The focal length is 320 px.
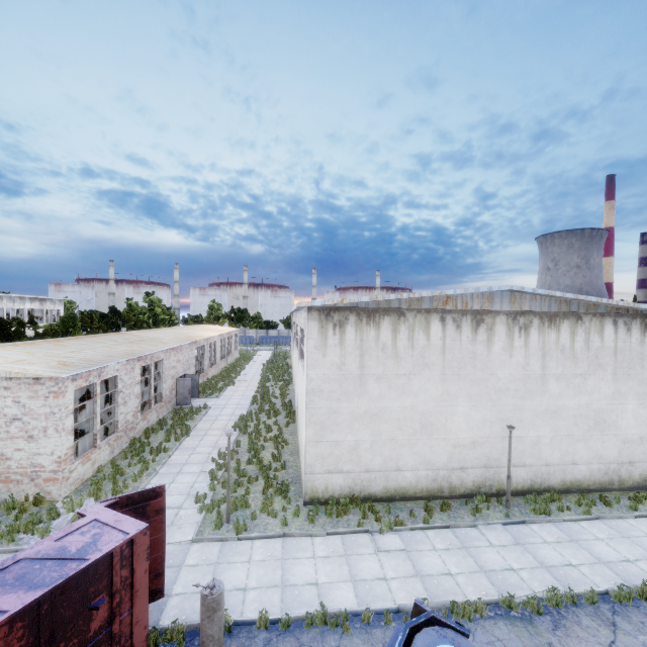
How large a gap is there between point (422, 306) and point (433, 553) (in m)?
8.62

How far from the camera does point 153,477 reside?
14891 millimetres

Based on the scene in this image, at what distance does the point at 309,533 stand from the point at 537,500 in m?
9.54

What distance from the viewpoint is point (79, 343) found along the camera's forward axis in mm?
20844

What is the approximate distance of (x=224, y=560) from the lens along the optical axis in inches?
394

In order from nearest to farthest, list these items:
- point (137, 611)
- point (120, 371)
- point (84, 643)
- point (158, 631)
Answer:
point (84, 643) → point (137, 611) → point (158, 631) → point (120, 371)

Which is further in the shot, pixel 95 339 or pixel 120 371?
pixel 95 339

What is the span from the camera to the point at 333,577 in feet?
30.9

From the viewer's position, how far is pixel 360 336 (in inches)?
514

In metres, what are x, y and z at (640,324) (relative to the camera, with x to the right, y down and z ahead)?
(14.16, 0.02, 14.45)

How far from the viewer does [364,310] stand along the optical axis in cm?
1304

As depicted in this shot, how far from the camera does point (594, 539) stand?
11305 millimetres

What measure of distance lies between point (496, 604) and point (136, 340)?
88.1ft

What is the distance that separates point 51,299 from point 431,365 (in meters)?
71.0

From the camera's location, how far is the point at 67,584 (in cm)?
544

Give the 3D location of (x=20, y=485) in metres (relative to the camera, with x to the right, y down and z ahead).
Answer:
(-12.05, 6.46, 12.88)

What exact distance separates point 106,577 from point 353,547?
7.33 meters

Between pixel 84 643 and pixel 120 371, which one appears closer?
pixel 84 643

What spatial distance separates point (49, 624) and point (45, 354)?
1502cm

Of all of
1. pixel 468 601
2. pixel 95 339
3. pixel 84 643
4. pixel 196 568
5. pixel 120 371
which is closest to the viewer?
pixel 84 643

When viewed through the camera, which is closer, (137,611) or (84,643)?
(84,643)

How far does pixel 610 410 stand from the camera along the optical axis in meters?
14.4

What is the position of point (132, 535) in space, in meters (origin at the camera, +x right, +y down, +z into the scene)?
(-3.81, 4.24, 6.47)
